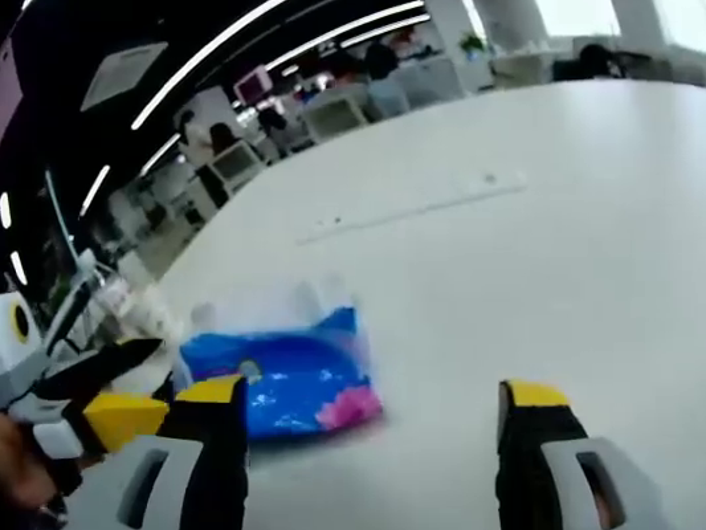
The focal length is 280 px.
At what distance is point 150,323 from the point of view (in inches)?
11.27

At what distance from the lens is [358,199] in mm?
396

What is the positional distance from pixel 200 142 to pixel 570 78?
3681 mm

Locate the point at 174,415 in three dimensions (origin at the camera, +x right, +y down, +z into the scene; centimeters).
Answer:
(-5.4, 4.5, 6.3)

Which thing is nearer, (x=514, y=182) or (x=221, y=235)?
(x=514, y=182)

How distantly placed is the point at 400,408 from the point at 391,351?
4.4 cm

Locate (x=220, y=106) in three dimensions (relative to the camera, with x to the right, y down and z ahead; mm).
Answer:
(-2624, -3047, 4399)

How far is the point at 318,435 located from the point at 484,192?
279 mm

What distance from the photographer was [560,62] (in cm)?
135.6

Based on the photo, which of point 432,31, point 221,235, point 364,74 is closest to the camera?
point 221,235

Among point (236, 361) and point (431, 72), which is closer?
point (236, 361)

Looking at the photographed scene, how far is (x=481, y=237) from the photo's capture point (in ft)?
0.751

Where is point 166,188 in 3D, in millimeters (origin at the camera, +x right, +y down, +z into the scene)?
(-3534, -1401, 4300)

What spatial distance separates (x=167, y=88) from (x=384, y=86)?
4039 mm

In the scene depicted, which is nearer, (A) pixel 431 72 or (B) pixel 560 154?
(B) pixel 560 154

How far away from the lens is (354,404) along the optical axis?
0.471 ft

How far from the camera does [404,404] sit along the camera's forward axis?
5.92 inches

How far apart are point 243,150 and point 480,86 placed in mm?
3693

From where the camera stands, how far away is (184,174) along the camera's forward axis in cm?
438.7

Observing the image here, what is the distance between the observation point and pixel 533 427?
6.4 cm

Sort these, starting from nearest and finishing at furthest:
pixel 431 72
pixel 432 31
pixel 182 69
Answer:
pixel 431 72, pixel 182 69, pixel 432 31

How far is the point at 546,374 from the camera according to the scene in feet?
0.398

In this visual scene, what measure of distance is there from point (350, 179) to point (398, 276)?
0.290 meters
